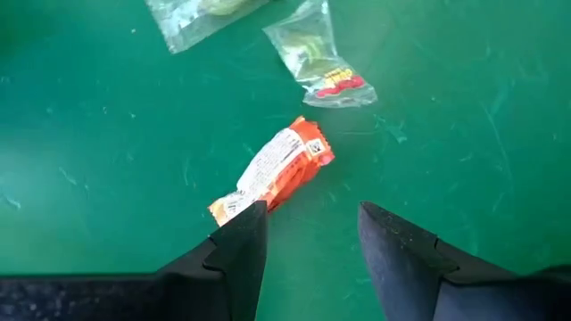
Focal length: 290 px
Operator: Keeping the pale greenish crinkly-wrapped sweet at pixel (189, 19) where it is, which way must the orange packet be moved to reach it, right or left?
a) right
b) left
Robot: b)
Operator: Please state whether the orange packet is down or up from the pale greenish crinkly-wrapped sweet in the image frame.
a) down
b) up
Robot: a)
